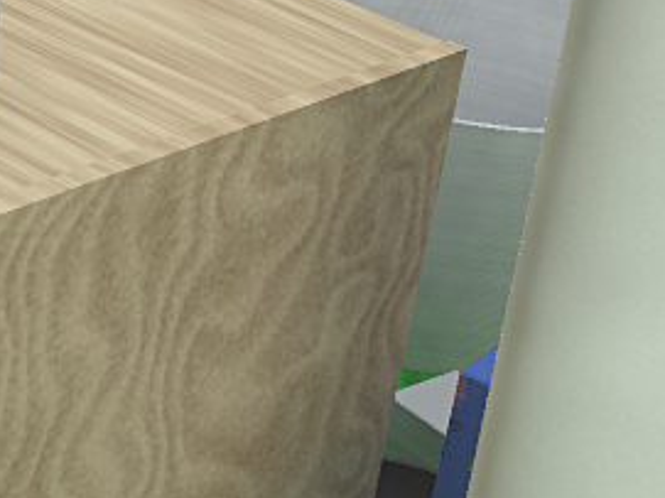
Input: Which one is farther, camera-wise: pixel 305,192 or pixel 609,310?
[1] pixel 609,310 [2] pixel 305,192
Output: 2
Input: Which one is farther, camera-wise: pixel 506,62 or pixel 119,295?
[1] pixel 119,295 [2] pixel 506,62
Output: 2
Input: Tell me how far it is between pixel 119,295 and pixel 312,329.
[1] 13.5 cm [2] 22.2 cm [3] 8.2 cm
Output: 3
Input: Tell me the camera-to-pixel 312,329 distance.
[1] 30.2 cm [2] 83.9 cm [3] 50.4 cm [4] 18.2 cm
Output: 3
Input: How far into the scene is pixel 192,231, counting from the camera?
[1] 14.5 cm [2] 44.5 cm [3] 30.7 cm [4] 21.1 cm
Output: 2
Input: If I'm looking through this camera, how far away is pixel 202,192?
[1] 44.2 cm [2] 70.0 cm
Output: 1
